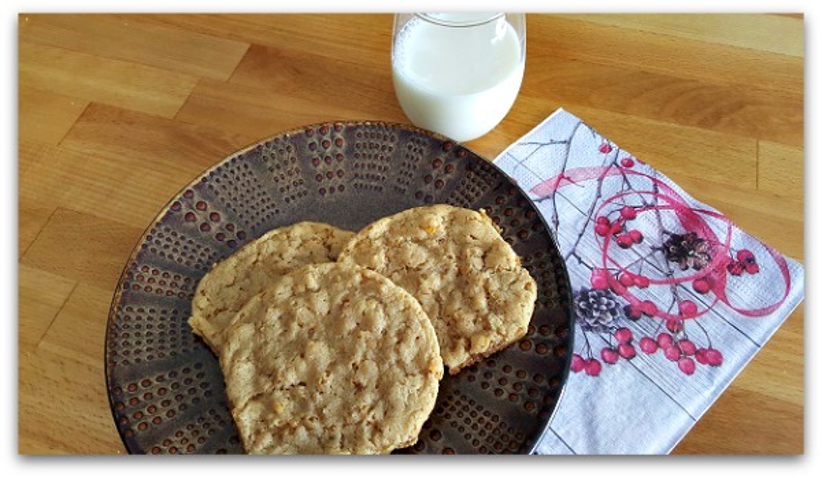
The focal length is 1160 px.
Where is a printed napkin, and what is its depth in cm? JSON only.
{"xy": [645, 291], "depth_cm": 68.1}
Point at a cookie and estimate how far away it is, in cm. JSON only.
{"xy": [332, 365], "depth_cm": 59.9}
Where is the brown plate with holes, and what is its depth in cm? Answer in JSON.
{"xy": [352, 200], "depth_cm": 69.5}
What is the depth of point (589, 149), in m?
0.743
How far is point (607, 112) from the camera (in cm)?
76.5
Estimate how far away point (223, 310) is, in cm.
63.6
